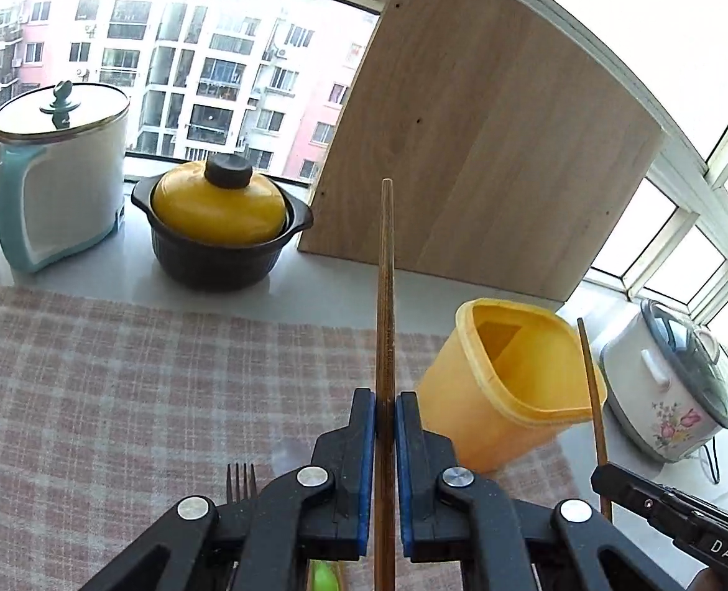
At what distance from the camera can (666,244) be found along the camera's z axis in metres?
0.814

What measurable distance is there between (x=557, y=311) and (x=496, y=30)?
0.519 m

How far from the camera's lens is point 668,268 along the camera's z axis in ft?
3.288

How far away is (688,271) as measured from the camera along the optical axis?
1.054m

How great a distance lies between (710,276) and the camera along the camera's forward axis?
111.5 cm

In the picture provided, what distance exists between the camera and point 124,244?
0.381 metres

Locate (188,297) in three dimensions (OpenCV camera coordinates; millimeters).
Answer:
(-181, 1, 367)

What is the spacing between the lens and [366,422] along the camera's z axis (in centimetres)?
9.7

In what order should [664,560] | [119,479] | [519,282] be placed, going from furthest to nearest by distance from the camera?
[519,282], [664,560], [119,479]

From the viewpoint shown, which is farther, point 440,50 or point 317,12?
point 317,12

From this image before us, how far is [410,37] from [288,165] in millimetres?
275

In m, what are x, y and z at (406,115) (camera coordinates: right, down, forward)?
(0.047, -0.210, 0.412)

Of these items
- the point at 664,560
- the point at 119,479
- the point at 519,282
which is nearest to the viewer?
the point at 119,479

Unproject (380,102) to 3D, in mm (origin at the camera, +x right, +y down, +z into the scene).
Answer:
(17, -218, 396)

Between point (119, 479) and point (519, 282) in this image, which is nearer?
point (119, 479)

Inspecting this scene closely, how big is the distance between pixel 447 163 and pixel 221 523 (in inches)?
18.62

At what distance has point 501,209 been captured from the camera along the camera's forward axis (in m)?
0.528

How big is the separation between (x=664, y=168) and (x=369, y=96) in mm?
657

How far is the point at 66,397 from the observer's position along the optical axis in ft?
0.774

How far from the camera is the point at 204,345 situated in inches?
13.14

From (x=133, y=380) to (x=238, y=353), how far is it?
104 mm

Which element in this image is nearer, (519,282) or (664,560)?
(664,560)

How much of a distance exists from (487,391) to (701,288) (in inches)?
64.47
